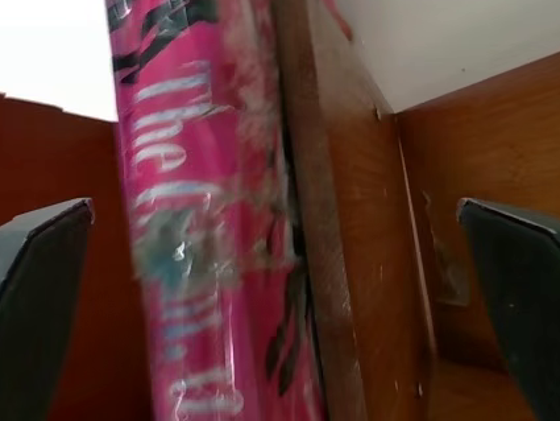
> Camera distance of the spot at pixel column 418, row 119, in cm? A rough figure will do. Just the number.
37
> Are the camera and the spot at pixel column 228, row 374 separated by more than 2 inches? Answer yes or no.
yes
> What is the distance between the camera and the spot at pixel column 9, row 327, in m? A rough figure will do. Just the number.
0.07
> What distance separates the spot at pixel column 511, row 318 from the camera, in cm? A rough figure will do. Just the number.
9
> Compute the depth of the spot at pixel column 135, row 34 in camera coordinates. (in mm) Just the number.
105
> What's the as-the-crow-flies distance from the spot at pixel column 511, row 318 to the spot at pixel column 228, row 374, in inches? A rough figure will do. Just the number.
2
